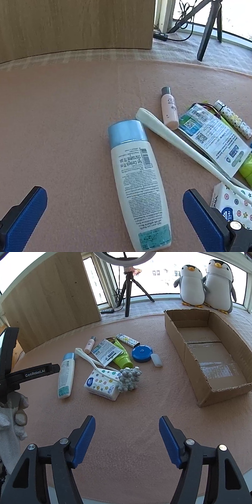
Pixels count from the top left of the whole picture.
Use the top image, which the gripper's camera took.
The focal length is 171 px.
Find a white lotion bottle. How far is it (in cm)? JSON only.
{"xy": [137, 185], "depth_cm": 17.0}
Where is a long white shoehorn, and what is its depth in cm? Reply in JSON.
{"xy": [191, 155], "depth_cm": 20.1}
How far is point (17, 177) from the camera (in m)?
0.204
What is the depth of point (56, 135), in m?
0.238
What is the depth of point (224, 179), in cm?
16.9
